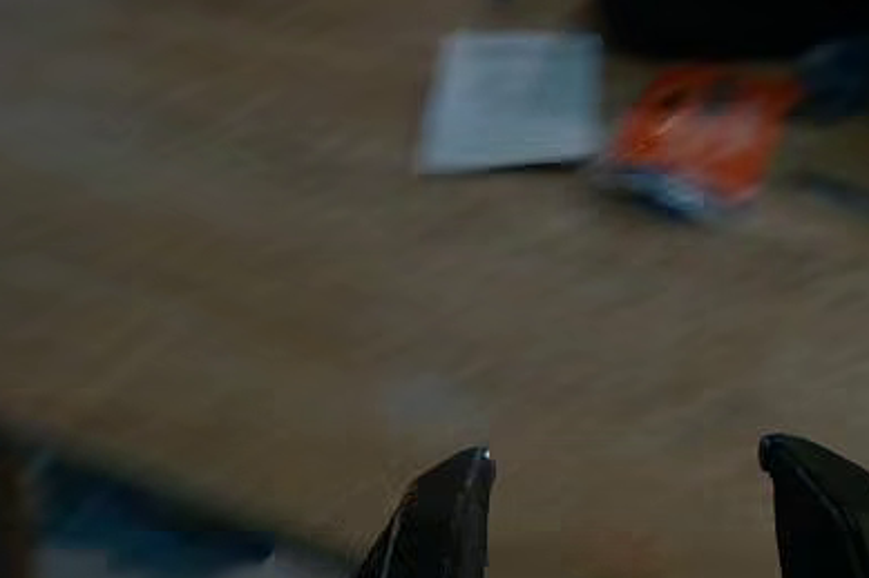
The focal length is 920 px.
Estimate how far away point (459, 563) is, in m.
0.086
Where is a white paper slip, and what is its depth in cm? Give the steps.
Position in the image: (512, 101)
Opposite edges: (427, 102), (599, 102)
Size in pixels = 599 - 427 = 172 px
Physical size ≈ 6.0 cm
Depth = focal length × physical size / size in pixels = 920 × 6.0 / 172 = 32.1 cm
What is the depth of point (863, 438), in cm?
19.8
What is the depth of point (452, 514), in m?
0.093
